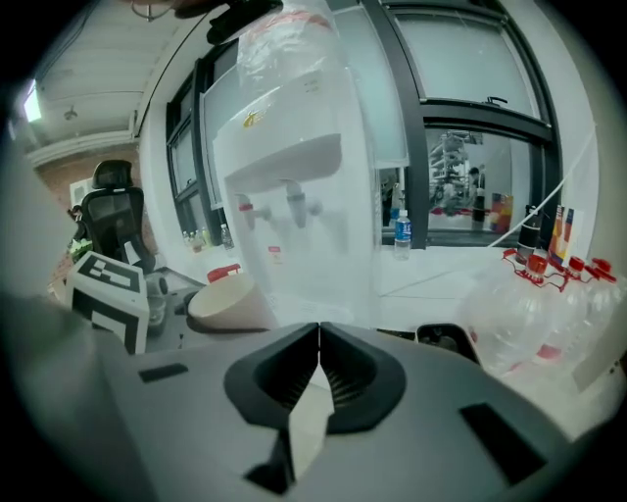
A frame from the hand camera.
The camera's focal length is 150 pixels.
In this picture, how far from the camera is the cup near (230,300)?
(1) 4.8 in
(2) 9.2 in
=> 1
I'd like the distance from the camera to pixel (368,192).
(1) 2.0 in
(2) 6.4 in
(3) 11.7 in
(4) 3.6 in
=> 2
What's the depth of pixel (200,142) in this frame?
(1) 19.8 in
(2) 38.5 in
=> 2
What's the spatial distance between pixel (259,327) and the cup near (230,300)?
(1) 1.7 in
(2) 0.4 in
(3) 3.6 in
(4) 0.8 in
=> 1
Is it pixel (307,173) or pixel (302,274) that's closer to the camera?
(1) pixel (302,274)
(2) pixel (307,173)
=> 2
